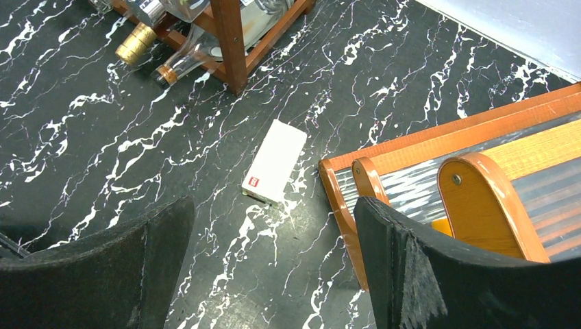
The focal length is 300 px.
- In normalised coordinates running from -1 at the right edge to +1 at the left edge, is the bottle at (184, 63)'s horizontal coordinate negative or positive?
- Positive
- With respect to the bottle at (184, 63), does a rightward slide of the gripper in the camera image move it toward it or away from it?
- Away from it
